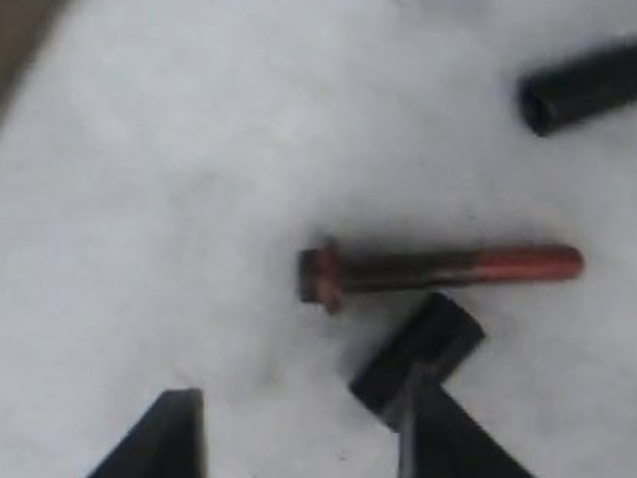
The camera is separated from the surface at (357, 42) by 21cm.
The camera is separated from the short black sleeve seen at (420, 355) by 20cm.
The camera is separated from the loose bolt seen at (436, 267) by 21cm.
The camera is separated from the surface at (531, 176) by 22cm.
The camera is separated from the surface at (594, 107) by 22cm.
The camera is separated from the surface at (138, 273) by 20cm.
